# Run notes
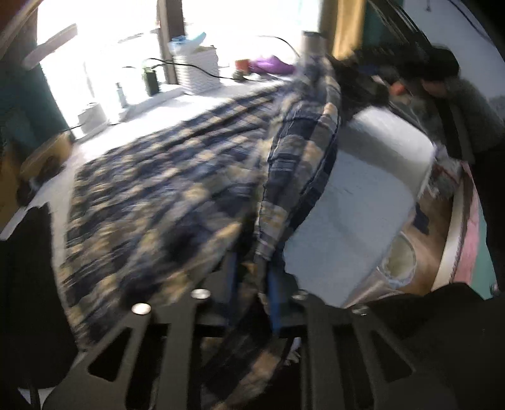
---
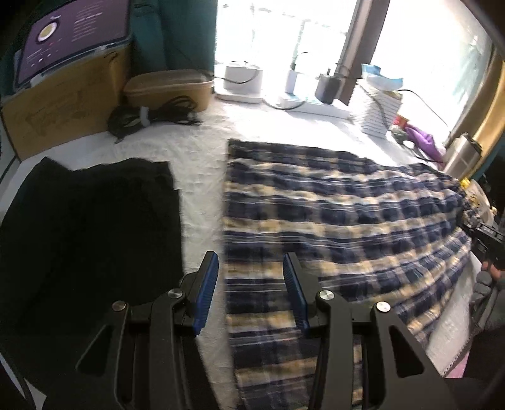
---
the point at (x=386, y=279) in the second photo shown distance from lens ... 6.0 inches
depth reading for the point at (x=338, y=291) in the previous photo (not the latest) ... 5.0 inches
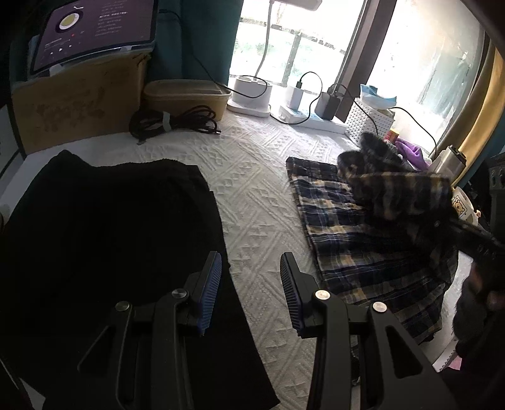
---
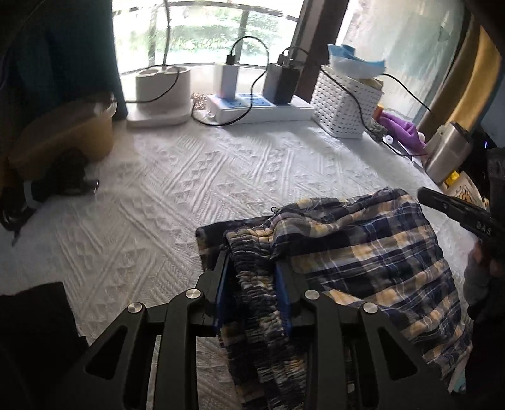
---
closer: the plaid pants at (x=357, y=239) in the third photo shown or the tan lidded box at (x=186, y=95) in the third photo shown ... the plaid pants
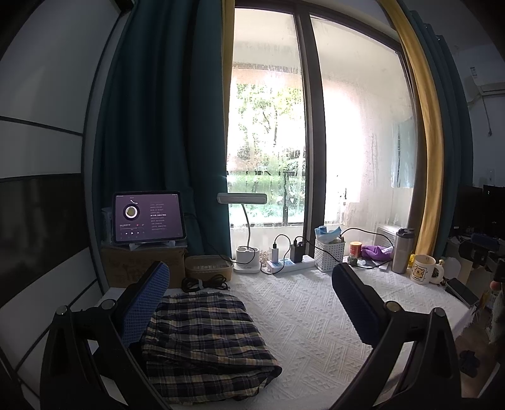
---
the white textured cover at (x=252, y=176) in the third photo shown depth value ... 9.8 inches
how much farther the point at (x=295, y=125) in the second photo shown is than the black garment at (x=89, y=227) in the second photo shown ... 7.4 inches
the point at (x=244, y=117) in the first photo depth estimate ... 10.3 inches
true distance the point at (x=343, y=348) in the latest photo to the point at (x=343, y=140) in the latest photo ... 30.1 inches
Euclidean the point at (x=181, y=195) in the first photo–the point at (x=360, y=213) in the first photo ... 6.9 inches
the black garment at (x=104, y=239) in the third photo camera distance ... 5.2 inches
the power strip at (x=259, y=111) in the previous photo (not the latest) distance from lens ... 10.3 inches
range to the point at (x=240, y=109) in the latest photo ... 27.6 inches
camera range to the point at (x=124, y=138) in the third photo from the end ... 9.4 inches
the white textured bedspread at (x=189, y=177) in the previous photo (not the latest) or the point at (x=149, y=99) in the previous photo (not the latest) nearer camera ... the white textured bedspread at (x=189, y=177) in the previous photo (not the latest)
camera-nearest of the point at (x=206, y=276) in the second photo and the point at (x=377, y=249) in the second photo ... the point at (x=206, y=276) in the second photo
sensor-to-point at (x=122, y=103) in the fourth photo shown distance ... 8.2 inches
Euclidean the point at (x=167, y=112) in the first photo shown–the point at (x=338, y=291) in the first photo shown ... 16.8 inches
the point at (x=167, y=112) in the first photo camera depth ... 13.8 inches
